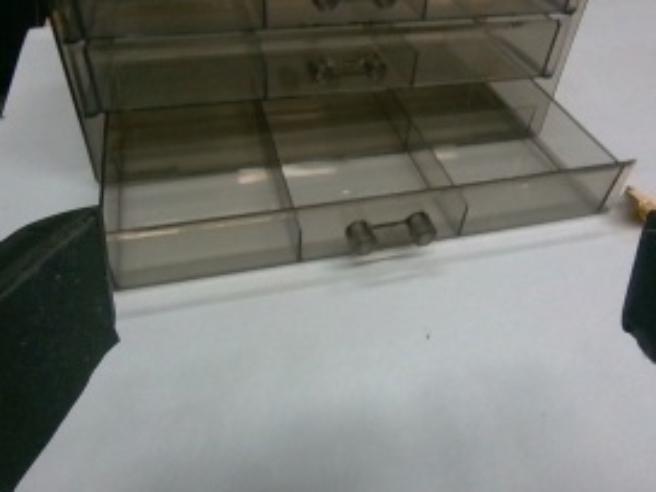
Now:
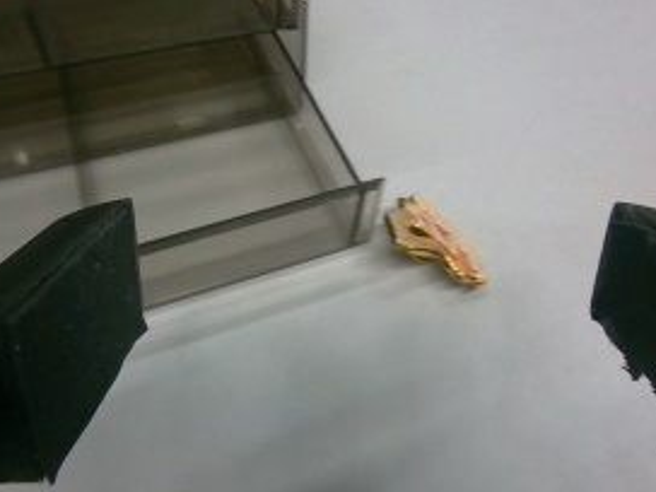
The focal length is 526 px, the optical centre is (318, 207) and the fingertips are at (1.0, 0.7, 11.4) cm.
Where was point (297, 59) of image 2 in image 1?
[551, 92]
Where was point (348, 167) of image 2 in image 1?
[606, 152]
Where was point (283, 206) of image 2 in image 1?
[562, 171]
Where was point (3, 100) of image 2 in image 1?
[347, 113]
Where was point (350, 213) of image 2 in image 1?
[608, 183]
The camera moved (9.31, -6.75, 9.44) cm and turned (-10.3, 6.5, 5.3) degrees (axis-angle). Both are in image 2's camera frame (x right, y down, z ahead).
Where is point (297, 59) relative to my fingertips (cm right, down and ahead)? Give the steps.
Same point in image 1: (551, 92)
Lens distortion: small
Without the rotation = (551, 92) rotated by (10.3, -6.5, -5.3) degrees = (478, -24)
Disparity in x = 478 − 297 = 181 px
Pixels from centre = 478 − 318 = 160 px
Depth = (focal length × move right − pixels from centre × move ahead) ÷ disparity = (526 × 9.31 − 160 × 9.44) ÷ 181 = (4897.06 − 1510.4) ÷ 181 = 3386.66 ÷ 181 = 18.7 cm
Right of the camera = (x − centre x) × depth ÷ focal length = (297 − 318) × 18.7 ÷ 526 = -0.7 cm
Down from the camera = (y − centre y) × depth ÷ focal length = (59 − 207) × 18.7 ÷ 526 = -5.3 cm
From the fingertips = (right, down, depth) − fingertips = (-0.7, -5.3, 18.7) − (1.0, 0.7, 11.4) = (-1.7, -6.0, 7.3) cm
Is that point where the fingertips would close? no
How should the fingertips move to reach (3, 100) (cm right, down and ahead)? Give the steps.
Same point in image 1: (347, 113)
Lens distortion: small
Without the rotation = (347, 113) rotated by (10.3, -6.5, -5.3) degrees = (273, 11)
Disparity in x = 273 − 3 = 270 px
Pixels from centre = 273 − 318 = -45 px
Depth = (focal length × move right − pixels from centre × move ahead) ÷ disparity = (526 × 9.31 − (-45) × 9.44) ÷ 270 = (4897.06 − (-424.8)) ÷ 270 = 5321.86 ÷ 270 = 19.7 cm
Right of the camera = (x − centre x) × depth ÷ focal length = (3 − 318) × 19.7 ÷ 526 = -11.8 cm
Down from the camera = (y − centre y) × depth ÷ focal length = (100 − 207) × 19.7 ÷ 526 = -4.0 cm
From the fingertips = (right, down, depth) − fingertips = (-11.8, -4.0, 19.7) − (1.0, 0.7, 11.4) = (-12.8, -4.7, 8.3) cm
Is that point where the fingertips would close? no
